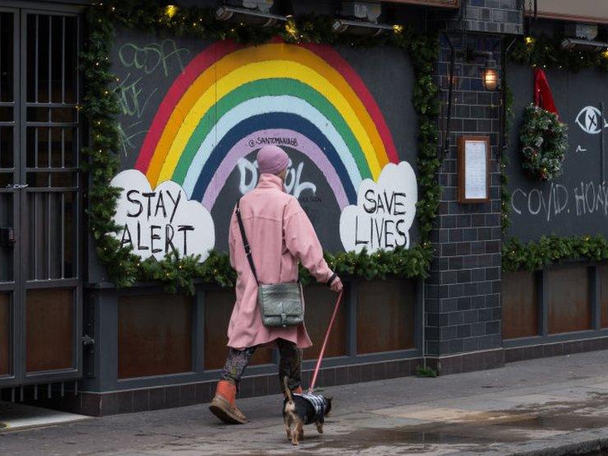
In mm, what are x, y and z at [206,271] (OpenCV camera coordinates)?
(-782, 346, 11802)

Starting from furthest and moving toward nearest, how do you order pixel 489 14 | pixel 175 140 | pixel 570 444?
pixel 489 14, pixel 175 140, pixel 570 444

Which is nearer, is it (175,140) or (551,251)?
(175,140)

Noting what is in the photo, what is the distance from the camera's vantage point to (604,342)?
16128 mm

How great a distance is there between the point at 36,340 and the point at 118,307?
2.29 ft

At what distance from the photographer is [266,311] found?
1049 cm

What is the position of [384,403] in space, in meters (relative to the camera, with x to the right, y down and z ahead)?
(0.66, 1.44, 12.15)

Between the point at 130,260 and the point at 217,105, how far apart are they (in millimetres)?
1574

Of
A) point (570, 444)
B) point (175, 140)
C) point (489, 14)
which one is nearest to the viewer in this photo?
point (570, 444)

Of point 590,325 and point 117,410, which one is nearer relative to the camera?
point 117,410

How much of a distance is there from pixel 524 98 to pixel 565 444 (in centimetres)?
609

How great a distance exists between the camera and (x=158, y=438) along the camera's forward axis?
10314 millimetres

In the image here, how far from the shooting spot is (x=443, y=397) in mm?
12519

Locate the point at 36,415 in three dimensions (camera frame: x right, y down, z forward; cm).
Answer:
(-208, 145, 1139)

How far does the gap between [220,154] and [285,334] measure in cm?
204

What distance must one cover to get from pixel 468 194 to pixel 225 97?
10.1ft

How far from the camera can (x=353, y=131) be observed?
13195mm

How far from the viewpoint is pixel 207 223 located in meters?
12.0

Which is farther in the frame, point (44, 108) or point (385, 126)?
point (385, 126)

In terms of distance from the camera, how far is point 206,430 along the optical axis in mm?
10670

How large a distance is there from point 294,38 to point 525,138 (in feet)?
11.0

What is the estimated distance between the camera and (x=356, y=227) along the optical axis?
1327 cm

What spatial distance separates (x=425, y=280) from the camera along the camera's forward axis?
13972 millimetres
